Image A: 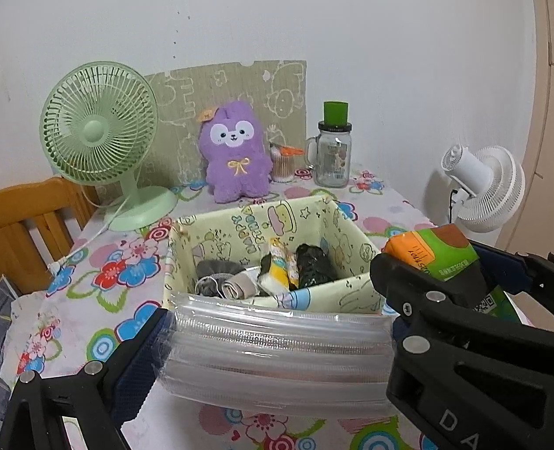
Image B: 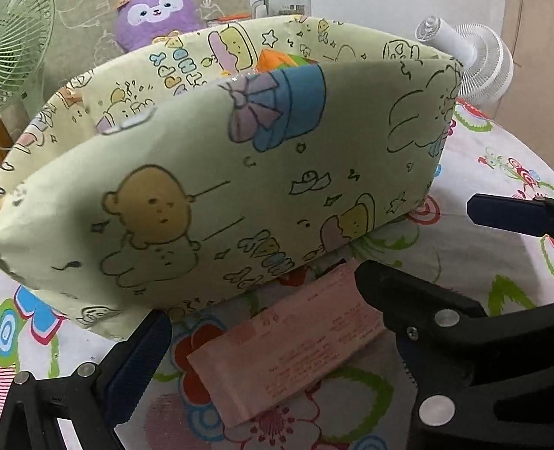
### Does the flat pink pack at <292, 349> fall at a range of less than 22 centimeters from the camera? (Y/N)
Y.

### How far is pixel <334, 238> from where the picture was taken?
Approx. 12.1 centimeters.

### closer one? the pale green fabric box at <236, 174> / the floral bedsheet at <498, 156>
The pale green fabric box.

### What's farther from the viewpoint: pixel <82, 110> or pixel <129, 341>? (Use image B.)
Pixel <82, 110>.

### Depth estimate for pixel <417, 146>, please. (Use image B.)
Approx. 10.0 centimeters.

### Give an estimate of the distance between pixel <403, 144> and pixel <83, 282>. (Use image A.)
Approx. 84.9 centimeters.

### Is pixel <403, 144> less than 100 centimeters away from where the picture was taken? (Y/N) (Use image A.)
Y.

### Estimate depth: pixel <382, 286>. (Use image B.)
Approx. 8.5 centimeters.

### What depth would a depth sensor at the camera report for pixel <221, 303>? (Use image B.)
Approx. 12.7 centimeters.

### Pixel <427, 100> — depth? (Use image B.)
Approx. 8.2 centimeters.

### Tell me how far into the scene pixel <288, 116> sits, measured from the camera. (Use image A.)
Approx. 61.5 centimeters.

